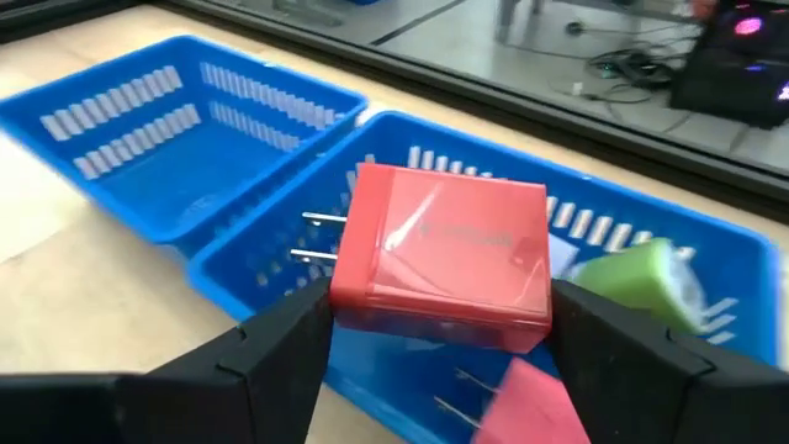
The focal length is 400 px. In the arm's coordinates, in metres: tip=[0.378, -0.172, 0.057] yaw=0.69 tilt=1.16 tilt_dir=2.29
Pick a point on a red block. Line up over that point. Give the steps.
Red block: at (445, 252)
Spot straight below the gripper: (434, 292)
Gap right in the picture ≈ 0.002 m
Gap up in the picture ≈ 0.001 m
Picture right, in the arm's axes = (cos(yaw), sin(yaw)) = (cos(0.69), sin(0.69)) = (0.771, 0.637)
Picture up, in the arm's axes = (-sin(yaw), cos(yaw)) = (-0.637, 0.771)
Move = gap right * picture right + gap up * picture up = 0.002 * (0.771, 0.637) + 0.001 * (-0.637, 0.771) = (0.001, 0.002) m
Goal = tip + move = (0.378, -0.172) + (0.001, 0.002) = (0.379, -0.170) m
Length of the move = sqrt(0.001^2 + 0.002^2) = 0.002 m
Lined up already (within 0.02 m)? 0.002 < 0.02, so yes
